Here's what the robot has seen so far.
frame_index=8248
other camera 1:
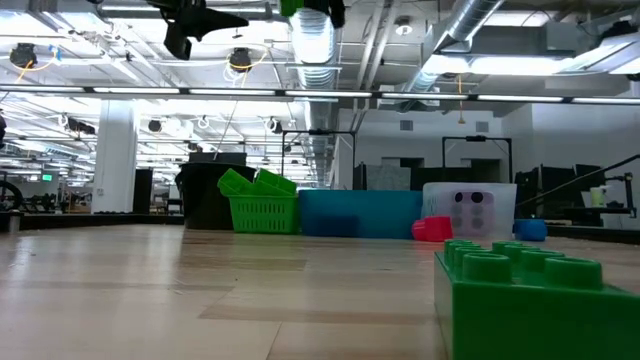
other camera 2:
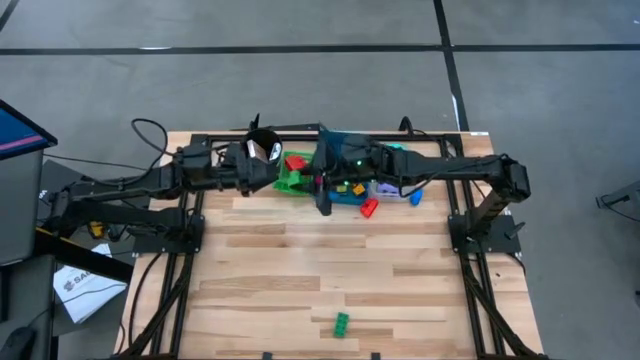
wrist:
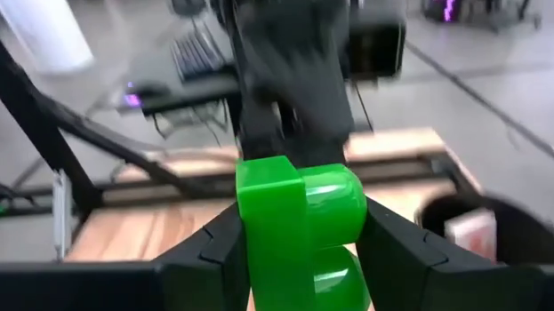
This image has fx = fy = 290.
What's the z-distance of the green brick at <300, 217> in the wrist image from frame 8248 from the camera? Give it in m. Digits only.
0.079
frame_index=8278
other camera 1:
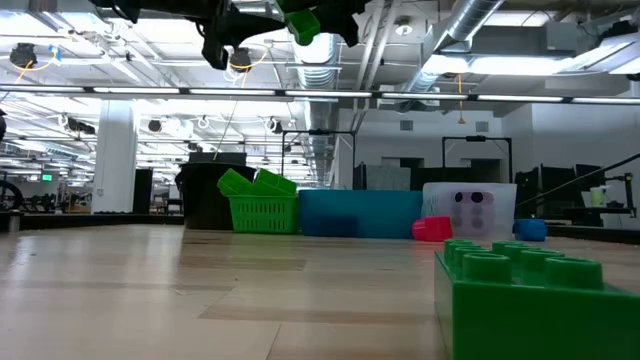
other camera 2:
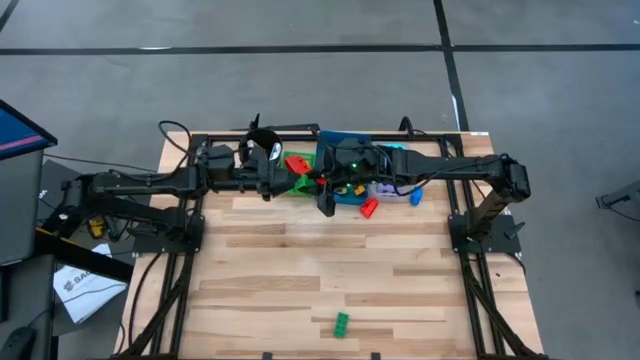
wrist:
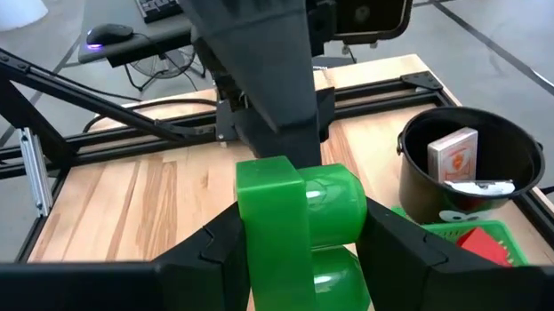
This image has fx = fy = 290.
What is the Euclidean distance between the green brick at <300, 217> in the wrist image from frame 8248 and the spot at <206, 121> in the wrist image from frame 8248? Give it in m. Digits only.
2.563
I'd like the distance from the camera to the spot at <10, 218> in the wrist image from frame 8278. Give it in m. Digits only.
0.496
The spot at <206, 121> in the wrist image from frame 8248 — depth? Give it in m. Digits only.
2.544
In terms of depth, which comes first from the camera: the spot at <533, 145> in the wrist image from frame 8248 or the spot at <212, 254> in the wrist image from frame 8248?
spot at <212, 254> in the wrist image from frame 8248
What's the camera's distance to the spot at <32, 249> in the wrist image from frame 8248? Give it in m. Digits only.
0.522
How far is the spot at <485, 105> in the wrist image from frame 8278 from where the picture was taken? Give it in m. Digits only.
1.754
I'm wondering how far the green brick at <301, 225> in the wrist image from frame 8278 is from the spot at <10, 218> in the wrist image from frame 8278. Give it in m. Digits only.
0.634
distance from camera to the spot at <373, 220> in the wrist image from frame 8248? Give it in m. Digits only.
0.083
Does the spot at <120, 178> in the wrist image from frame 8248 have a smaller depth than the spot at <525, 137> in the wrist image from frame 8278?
No
